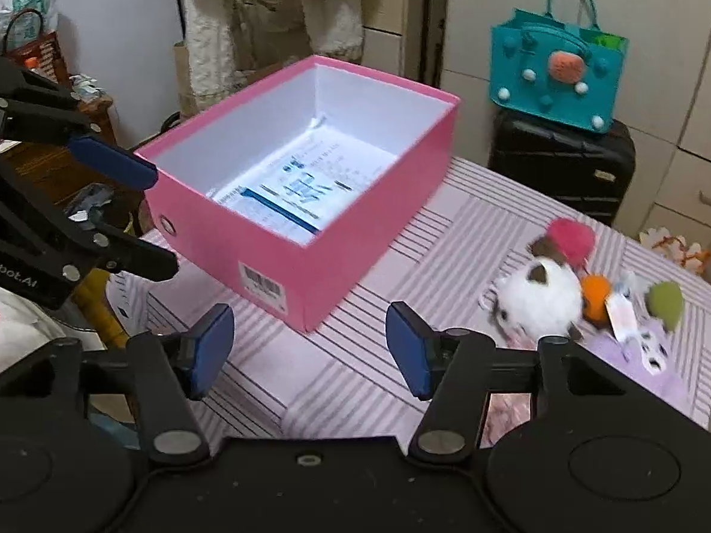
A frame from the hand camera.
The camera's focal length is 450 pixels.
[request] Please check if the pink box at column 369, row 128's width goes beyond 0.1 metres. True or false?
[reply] true
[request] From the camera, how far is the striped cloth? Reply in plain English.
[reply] In this image, the depth of the striped cloth is roughly 0.326 metres.
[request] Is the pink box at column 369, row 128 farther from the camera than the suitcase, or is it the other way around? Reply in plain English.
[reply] Between the suitcase and the pink box at column 369, row 128, the one that lies farther from the camera is the suitcase.
